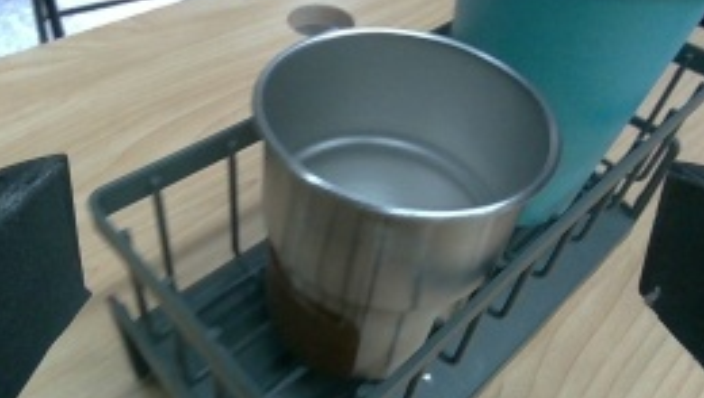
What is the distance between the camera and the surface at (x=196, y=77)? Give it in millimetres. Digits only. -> 367
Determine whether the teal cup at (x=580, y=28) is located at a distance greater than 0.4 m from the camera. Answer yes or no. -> no
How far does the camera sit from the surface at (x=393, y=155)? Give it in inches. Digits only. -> 7.6
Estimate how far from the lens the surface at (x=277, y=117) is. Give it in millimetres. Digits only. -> 166
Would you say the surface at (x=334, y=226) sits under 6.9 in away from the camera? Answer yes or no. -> yes
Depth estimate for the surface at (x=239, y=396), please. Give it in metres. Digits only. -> 0.127
